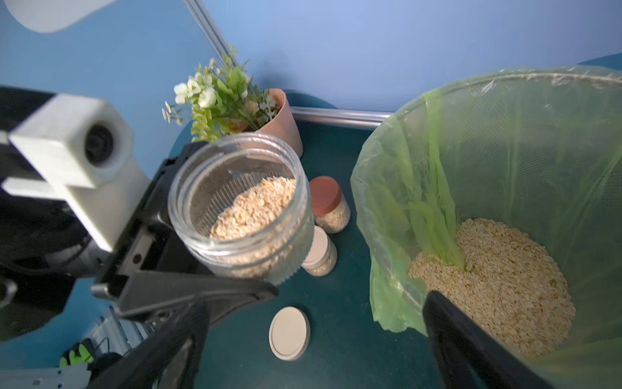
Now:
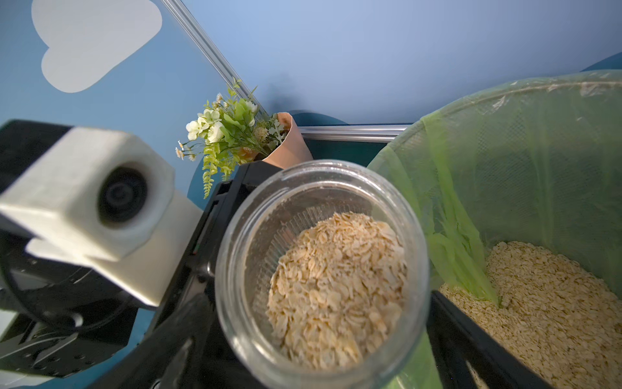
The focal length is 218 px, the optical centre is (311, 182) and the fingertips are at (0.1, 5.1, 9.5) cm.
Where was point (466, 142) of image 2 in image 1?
[456, 120]
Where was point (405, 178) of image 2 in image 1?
[405, 145]
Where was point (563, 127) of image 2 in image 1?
[534, 112]
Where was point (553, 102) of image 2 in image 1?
[529, 89]
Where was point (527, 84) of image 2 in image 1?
[512, 71]
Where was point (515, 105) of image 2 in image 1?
[500, 90]
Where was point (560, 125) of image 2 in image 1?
[532, 110]
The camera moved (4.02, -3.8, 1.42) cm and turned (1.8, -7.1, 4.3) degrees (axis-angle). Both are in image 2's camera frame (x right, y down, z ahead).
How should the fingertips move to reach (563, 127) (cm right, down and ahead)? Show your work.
In image 1: (534, 112)
Lens distortion: small
With the camera's turn undone = (534, 112) rotated by (-1.8, 7.1, -4.3) degrees = (587, 90)
Shift in y = 90 − 127 = -37 px
Pixels from centre = 90 − 182 = -92 px
Depth = (focal length × move down − pixels from centre × move ahead) ÷ shift = (218 × (-3.8) − (-92) × 1.42) ÷ (-37) = (-828.4 − (-130.64)) ÷ (-37) = -697.76 ÷ (-37) = 18.9 cm
Right of the camera ≈ 21.9 cm
Down from the camera ≈ -4.4 cm
From the fingertips = (right, down, depth) − fingertips = (21.9, -4.4, 18.9) − (0.1, 5.1, 9.5) = (21.8, -9.5, 9.4) cm
Between the fingers? no
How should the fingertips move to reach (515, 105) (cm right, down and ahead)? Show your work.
In image 1: (500, 90)
Lens distortion: small
With the camera's turn undone = (500, 90) rotated by (-1.8, 7.1, -4.3) degrees = (541, 71)
Shift in y = 71 − 105 = -34 px
Pixels from centre = 71 − 182 = -111 px
Depth = (focal length × move down − pixels from centre × move ahead) ÷ shift = (218 × (-3.8) − (-111) × 1.42) ÷ (-34) = (-828.4 − (-157.62)) ÷ (-34) = -670.78 ÷ (-34) = 19.7 cm
Right of the camera ≈ 18.5 cm
Down from the camera ≈ -6.4 cm
From the fingertips = (right, down, depth) − fingertips = (18.5, -6.4, 19.7) − (0.1, 5.1, 9.5) = (18.4, -11.5, 10.2) cm
Between the fingers? no
